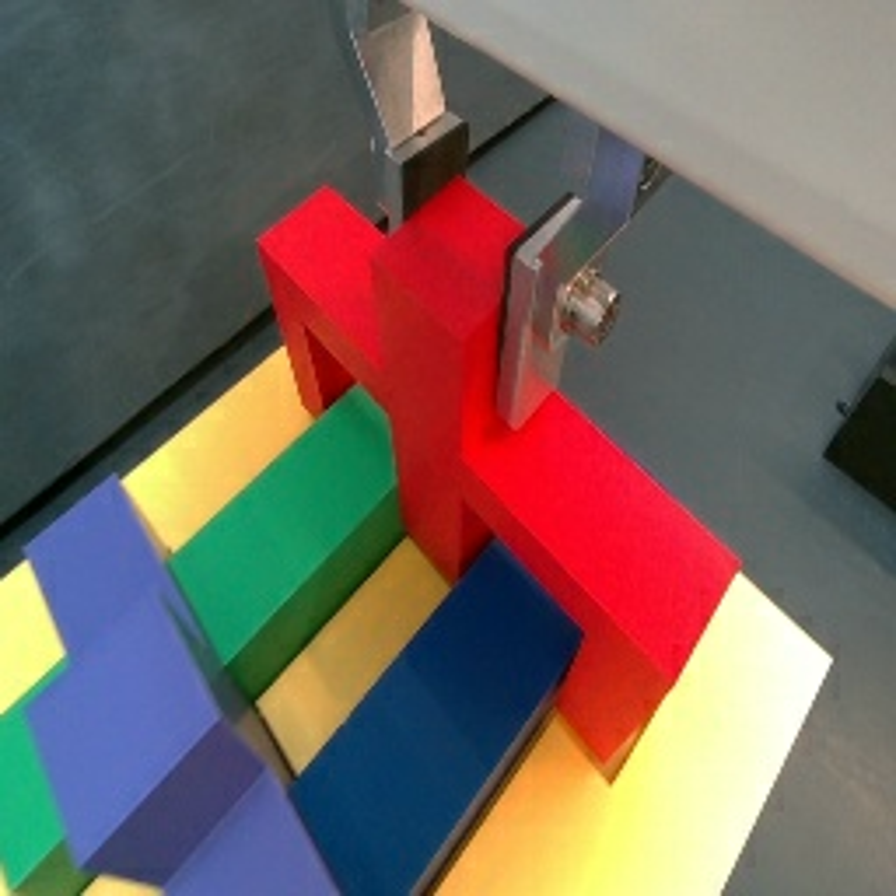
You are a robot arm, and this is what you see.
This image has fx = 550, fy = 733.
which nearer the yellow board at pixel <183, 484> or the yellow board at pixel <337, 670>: the yellow board at pixel <337, 670>
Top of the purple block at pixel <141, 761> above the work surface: 12.8 cm
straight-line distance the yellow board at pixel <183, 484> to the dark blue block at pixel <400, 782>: 13.5 cm
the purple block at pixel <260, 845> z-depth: 13.0 cm
